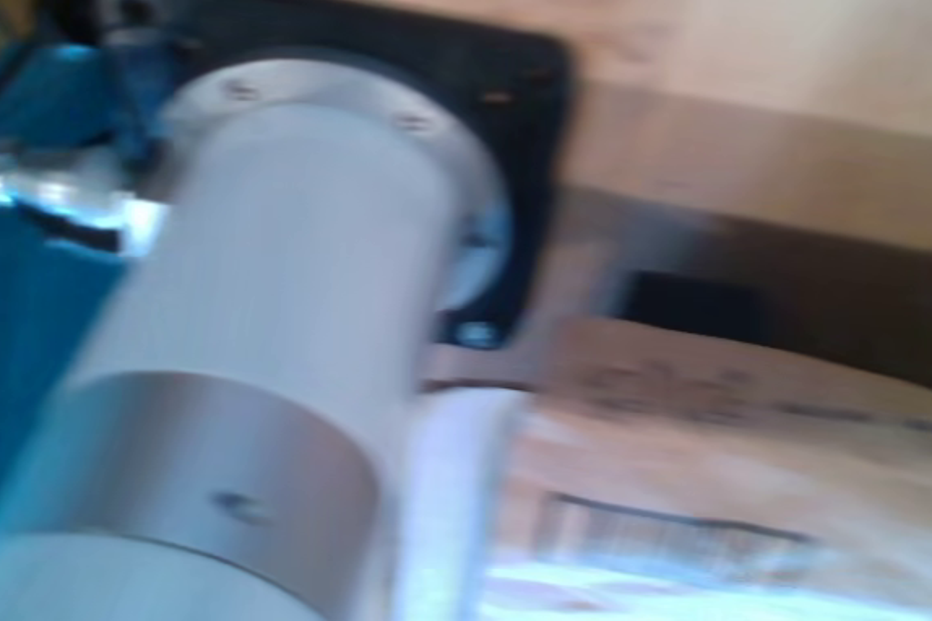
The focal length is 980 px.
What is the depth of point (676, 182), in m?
0.326
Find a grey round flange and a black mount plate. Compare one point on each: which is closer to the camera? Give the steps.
Grey round flange: at (205, 465), depth ≈ 21.6 cm
Black mount plate: at (505, 80), depth ≈ 29.9 cm
Depths: 21.6 < 29.9
Answer: grey round flange
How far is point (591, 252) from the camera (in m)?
0.356
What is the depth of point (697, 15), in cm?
28.0
